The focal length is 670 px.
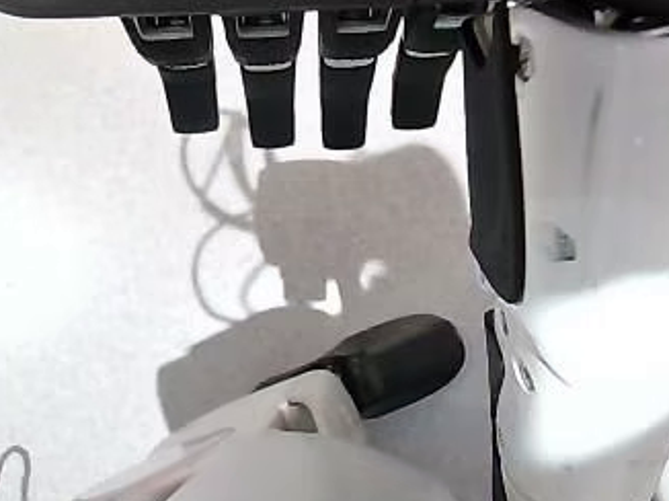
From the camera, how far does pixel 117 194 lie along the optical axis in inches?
22.11

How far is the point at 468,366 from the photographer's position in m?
0.544

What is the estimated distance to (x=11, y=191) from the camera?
22.15 inches

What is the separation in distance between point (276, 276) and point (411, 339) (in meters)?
0.124

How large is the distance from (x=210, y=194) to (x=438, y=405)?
25.3cm

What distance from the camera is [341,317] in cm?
55.3

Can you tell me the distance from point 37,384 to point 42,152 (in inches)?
7.71

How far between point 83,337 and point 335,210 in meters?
0.235

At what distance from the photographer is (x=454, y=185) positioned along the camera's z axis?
22.05 inches

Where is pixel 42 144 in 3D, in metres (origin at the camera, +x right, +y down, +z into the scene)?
(-0.255, -0.092, 0.565)

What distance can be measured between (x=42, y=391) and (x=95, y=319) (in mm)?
72

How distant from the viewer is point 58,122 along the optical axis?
56.6 centimetres

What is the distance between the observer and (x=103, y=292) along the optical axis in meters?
0.557

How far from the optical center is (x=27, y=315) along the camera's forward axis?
21.92 inches

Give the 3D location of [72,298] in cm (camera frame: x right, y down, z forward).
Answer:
(-22.0, 4.0, 55.7)

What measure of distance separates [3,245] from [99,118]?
136 millimetres

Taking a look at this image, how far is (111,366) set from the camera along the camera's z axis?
0.553 m

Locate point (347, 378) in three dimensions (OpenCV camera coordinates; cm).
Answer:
(0.9, 9.2, 49.5)
